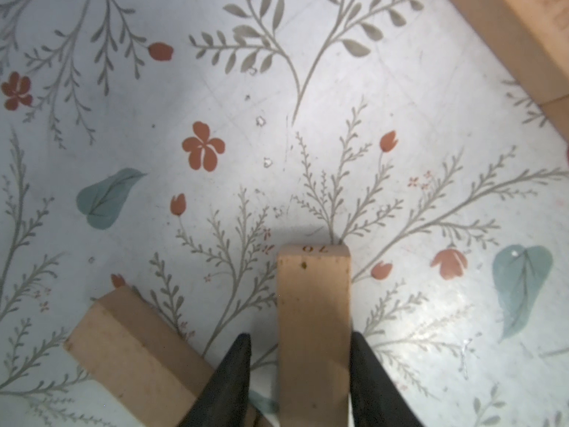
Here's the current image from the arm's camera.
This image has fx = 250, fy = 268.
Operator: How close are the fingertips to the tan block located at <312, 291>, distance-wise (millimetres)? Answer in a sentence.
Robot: The fingertips are 29 mm from the tan block located at <312, 291>.
